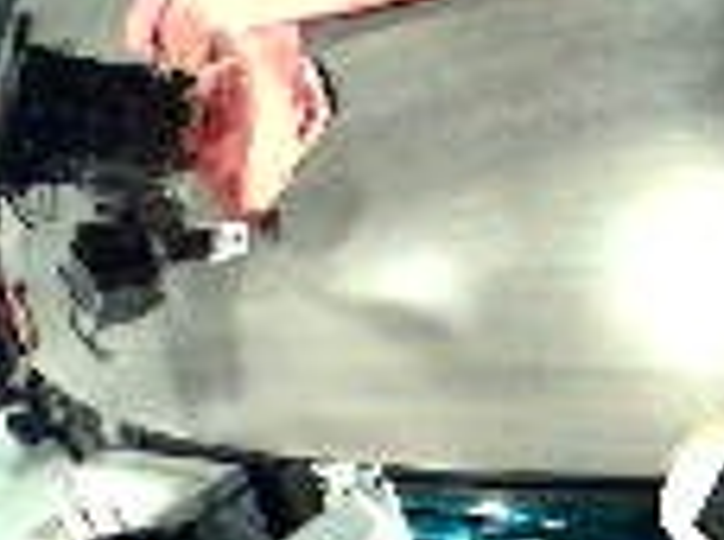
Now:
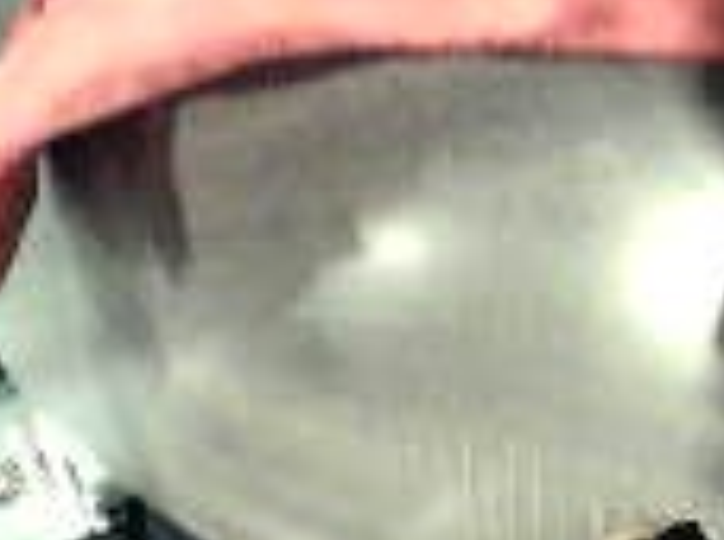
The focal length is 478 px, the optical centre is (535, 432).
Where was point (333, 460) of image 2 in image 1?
[435, 317]
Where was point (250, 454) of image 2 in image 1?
[362, 342]
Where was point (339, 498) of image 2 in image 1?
[437, 350]
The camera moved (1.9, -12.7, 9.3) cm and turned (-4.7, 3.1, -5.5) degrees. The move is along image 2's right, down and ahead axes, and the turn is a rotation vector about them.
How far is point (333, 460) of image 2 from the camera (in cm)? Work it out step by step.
Same point in image 1: (435, 317)
Lens distortion: too large to triangulate
Depth by eye: about 22.0 cm
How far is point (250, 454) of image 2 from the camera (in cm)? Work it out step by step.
Same point in image 1: (362, 342)
Lens distortion: too large to triangulate
Depth by eye: about 25.5 cm
